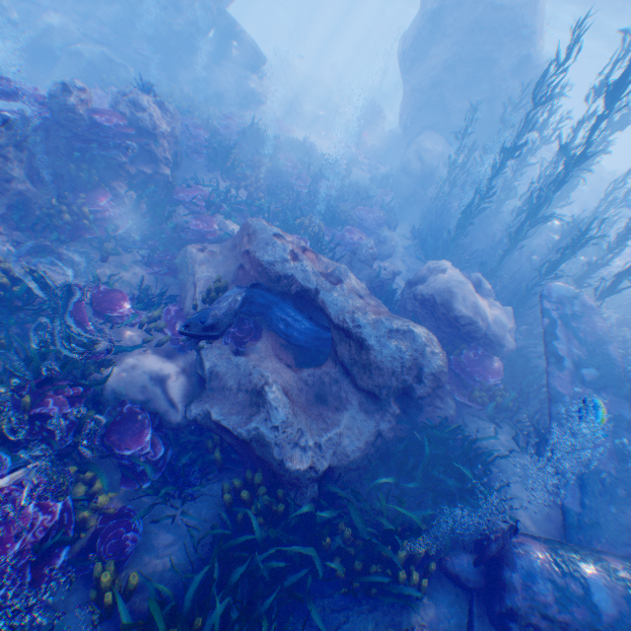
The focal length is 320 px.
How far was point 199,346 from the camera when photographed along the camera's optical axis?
6.66 meters

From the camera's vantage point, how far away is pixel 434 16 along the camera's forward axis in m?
17.3

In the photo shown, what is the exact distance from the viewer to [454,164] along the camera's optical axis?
13.6 meters

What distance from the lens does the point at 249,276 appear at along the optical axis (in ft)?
24.9

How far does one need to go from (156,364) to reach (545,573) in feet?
24.1

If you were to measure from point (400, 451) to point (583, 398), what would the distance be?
11.4 feet

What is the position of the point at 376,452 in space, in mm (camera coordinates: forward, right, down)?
(6746, 1297, 2920)

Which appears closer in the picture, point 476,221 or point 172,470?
point 172,470

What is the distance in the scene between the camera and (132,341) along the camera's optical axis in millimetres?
6965

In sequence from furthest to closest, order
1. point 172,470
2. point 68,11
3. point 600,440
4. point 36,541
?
point 68,11, point 600,440, point 172,470, point 36,541

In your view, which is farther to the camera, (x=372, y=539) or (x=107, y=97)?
(x=107, y=97)

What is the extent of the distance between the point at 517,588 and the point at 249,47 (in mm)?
24773

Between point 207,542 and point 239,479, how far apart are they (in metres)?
1.00

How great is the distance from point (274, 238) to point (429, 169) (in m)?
14.2

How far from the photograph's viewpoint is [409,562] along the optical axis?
5.20 m

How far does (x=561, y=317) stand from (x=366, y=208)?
33.4 feet

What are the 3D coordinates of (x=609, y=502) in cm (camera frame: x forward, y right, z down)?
(615, 574, 364)

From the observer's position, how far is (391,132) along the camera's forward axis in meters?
23.4

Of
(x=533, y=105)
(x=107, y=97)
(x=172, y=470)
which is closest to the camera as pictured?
(x=172, y=470)

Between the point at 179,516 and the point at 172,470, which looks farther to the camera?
the point at 172,470

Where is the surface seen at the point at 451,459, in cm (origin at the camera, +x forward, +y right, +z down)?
(652, 280, 298)

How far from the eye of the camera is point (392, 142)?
23.3 metres

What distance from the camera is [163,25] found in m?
16.5
